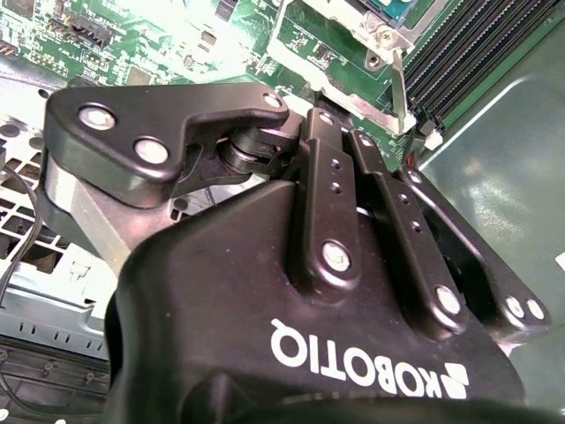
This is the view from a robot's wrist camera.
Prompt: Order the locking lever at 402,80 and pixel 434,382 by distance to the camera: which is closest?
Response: pixel 434,382

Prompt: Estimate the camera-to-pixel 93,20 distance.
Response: around 16.7 cm

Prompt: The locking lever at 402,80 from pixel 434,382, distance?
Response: around 15.4 cm

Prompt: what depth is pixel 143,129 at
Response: around 7.3 cm

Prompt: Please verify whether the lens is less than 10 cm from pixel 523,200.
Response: nope

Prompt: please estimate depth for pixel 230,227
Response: around 6.6 cm

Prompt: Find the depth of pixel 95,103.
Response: around 7.1 cm

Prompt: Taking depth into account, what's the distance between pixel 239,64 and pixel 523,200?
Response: around 14.8 cm

